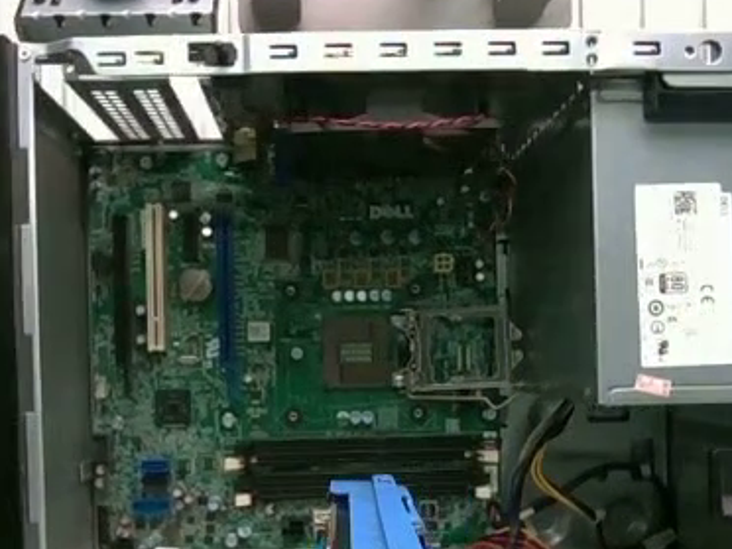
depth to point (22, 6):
35.5cm
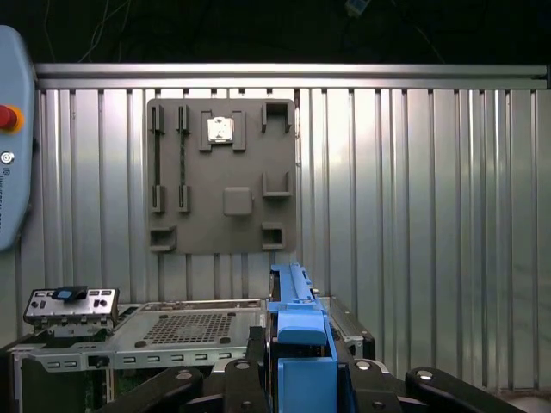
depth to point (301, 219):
49.6cm
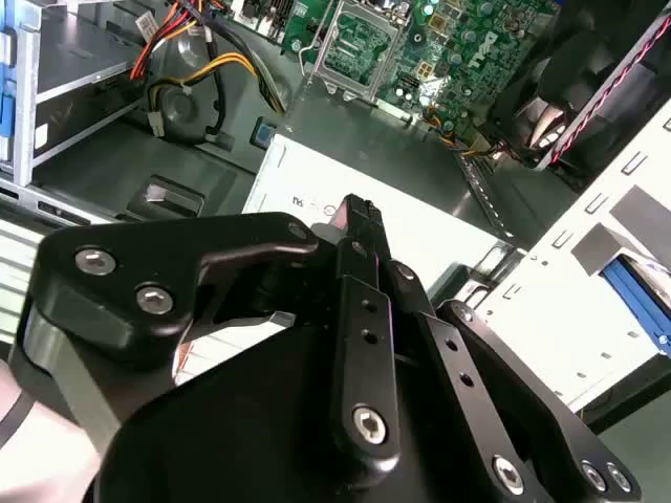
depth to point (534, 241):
20.8cm
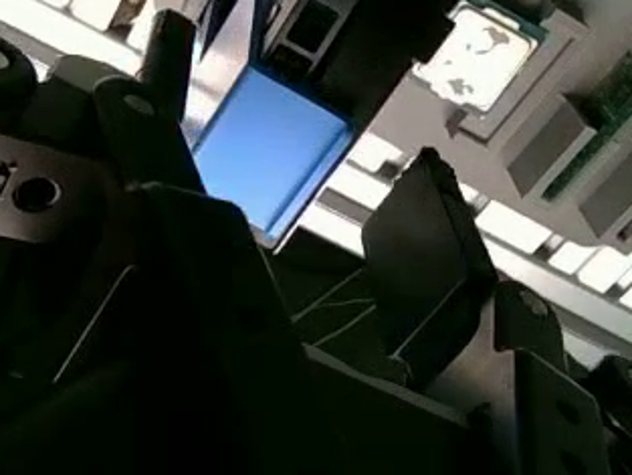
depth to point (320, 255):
140.6cm
